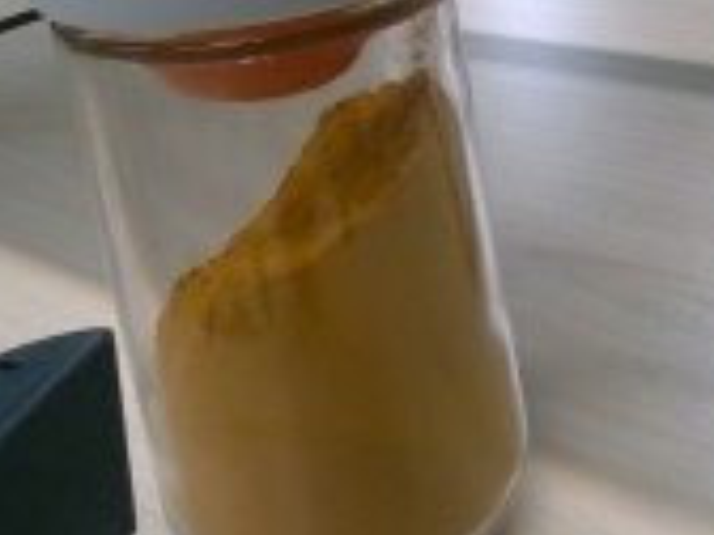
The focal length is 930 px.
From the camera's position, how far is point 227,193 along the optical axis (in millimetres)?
123

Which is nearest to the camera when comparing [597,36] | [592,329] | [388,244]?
[388,244]

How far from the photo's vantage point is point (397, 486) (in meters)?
0.14

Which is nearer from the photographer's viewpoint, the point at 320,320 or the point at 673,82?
the point at 320,320

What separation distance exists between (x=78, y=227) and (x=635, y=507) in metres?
0.19

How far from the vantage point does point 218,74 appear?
0.12 m

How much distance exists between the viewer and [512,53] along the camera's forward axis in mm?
362

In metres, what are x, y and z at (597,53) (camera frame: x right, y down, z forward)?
(0.093, -0.082, 0.350)

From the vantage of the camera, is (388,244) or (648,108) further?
(648,108)

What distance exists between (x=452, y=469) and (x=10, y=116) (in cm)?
28.8

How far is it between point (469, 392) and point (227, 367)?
39mm

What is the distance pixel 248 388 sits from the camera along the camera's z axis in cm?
13.3

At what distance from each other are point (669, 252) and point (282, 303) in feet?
0.45

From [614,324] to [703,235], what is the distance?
46 mm

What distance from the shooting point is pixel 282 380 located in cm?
13.2

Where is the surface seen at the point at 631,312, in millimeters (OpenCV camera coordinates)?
(65, 11, 213)

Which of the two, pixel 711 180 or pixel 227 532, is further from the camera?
pixel 711 180

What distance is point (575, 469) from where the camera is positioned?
17.5cm

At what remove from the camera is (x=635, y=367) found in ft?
0.65

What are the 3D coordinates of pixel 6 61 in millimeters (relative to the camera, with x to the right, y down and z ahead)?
(-157, -93, 440)

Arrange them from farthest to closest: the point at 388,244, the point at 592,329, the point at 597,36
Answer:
1. the point at 597,36
2. the point at 592,329
3. the point at 388,244

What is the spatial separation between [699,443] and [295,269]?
9.7 centimetres

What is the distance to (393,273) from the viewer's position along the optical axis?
12.8 cm
